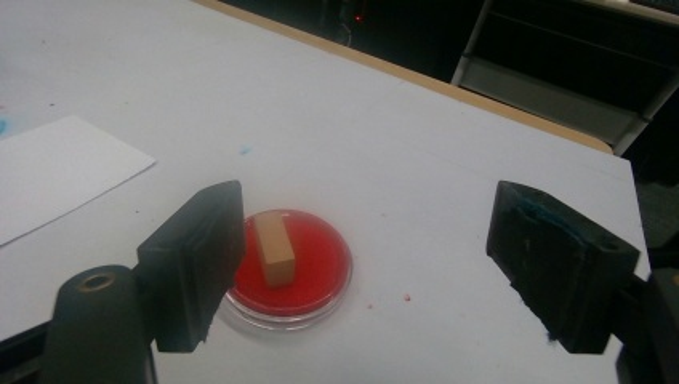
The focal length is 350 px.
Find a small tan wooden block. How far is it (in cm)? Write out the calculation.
Pixel: (276, 253)
Endpoints: (268, 213), (282, 285)
Size in the image = √((282 - 268)² + (285 - 213)²) = 73 px
Actual size ≈ 4.0 cm
Distance from the camera = focal length × actual size / size in the image = 350 × 4.0 / 73 = 19.2 cm
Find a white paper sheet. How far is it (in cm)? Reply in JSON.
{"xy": [66, 162], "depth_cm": 25.5}
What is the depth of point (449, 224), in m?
0.273
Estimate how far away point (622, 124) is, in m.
1.459
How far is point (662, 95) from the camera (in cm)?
134.3
